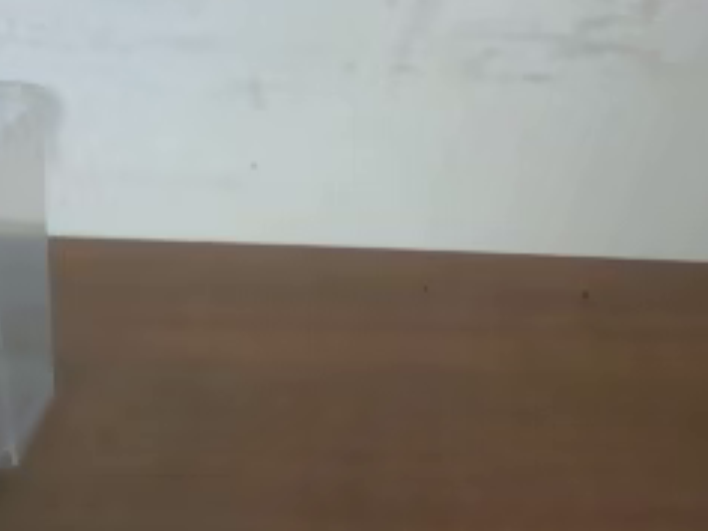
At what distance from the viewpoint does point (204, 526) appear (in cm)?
37.5

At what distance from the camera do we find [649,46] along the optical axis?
569mm

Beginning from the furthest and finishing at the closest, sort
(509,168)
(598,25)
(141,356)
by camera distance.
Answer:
(509,168) > (598,25) > (141,356)

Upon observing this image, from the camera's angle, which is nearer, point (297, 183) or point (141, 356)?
point (141, 356)

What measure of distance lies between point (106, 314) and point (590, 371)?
262 mm

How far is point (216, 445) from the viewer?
42.4cm

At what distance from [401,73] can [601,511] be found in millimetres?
302

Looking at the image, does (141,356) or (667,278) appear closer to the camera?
(141,356)

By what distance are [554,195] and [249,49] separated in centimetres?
20.5

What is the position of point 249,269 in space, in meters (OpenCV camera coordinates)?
(-0.062, 0.004, 0.596)

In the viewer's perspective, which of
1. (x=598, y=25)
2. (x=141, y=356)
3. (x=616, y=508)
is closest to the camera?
(x=616, y=508)

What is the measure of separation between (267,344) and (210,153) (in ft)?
0.514

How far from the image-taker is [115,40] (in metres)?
0.589

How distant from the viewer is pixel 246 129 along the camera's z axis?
60.6 cm

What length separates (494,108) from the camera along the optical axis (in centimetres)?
59.1

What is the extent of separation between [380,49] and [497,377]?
214 millimetres

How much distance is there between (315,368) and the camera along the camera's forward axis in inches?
19.16

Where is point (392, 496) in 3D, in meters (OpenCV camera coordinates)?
(0.016, 0.096, 0.394)

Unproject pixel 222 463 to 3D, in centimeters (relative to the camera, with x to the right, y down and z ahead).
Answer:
(-5.5, 8.5, 41.3)

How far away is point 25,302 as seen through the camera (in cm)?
41.4

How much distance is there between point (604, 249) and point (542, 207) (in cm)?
5.1

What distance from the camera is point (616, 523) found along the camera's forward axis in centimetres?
37.9
